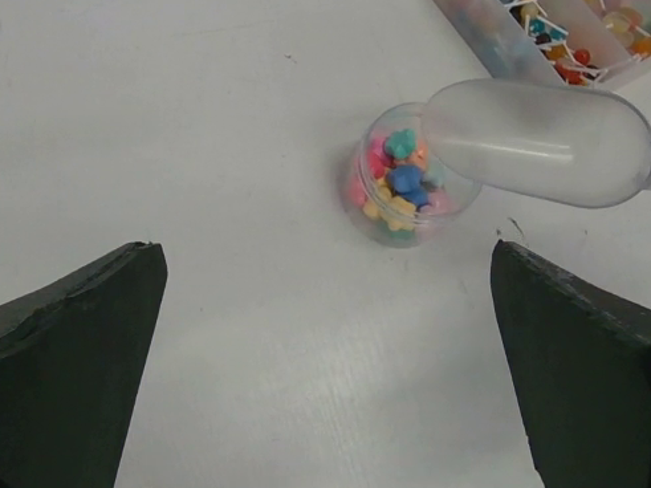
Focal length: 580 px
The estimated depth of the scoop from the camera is 27.2 cm.
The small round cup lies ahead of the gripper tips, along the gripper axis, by 13.6 cm.
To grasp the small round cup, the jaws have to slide right.
